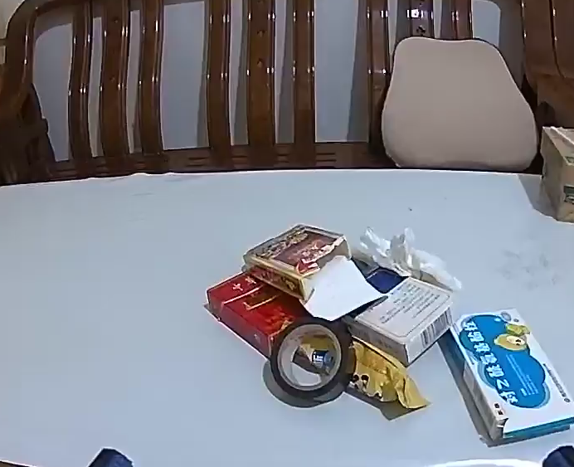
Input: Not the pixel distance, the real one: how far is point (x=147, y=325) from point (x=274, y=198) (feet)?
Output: My estimate is 0.8 ft.
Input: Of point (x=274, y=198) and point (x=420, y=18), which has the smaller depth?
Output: Point (x=274, y=198) is in front.
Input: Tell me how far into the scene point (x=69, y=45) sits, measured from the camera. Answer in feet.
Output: Point (x=69, y=45) sits about 5.0 ft away.
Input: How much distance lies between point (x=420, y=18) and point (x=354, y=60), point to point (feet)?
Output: Somewhere around 0.8 ft.
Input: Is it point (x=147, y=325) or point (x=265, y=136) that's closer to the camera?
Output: The closer one is point (x=147, y=325).
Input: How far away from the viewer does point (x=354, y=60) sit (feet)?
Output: Roughly 4.8 ft from the viewpoint.
